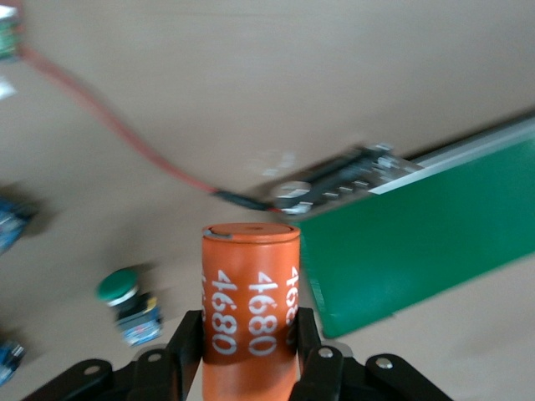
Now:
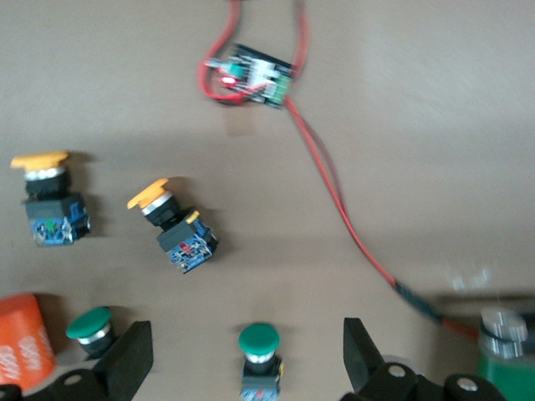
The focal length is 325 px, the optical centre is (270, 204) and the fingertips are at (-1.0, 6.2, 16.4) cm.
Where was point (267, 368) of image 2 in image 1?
[135, 306]
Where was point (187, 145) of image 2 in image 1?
out of view
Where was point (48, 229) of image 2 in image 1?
out of view
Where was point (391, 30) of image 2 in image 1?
out of view
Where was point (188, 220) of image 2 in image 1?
out of view
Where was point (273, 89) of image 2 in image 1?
[0, 40]
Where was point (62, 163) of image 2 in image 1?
out of view
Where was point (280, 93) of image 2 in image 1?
[10, 42]
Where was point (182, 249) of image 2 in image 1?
out of view
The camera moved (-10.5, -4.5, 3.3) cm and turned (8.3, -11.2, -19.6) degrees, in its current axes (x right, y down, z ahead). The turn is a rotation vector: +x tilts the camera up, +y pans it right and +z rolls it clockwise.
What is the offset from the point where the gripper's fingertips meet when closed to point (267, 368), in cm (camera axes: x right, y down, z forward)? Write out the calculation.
In image 1: (135, 306)
Lens distortion: small
Corrected for the turn = (135, 306) rotated by (-8.3, 11.2, 19.6) degrees = (166, 310)
Parallax in x = 166 - 267 = -101 px
Pixels from centre = 166 - 270 = -104 px
Depth = (focal length × move right - pixels from centre × move ahead) / parallax = (325 × (-10.5) - (-104) × 3.3) / (-101) = (-3412.5 - (-343.2)) / (-101) = -3069.3 / (-101) = 30.4 cm
Right of the camera ≈ -0.2 cm
Down from the camera ≈ 15.5 cm
From the fingertips = (right, down, depth) - fingertips = (-0.2, 15.5, 30.4) - (-1.0, 6.2, 16.4) = (0.8, 9.3, 14.0) cm
Is that point where the fingertips would close? no
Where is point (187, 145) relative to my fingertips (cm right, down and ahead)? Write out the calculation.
In image 1: out of view, so can't triangulate
Depth by eye ≈ 27.7 cm
Right of the camera = (x - centre x) × depth / focal length = (187 - 270) × 27.7 / 325 = -7.1 cm
Down from the camera = (y - centre y) × depth / focal length = (145 - 204) × 27.7 / 325 = -5.0 cm
From the fingertips = (right, down, depth) - fingertips = (-7.1, -5.0, 27.7) - (-1.0, 6.2, 16.4) = (-6.1, -11.2, 11.3) cm
Is that point where the fingertips would close? no
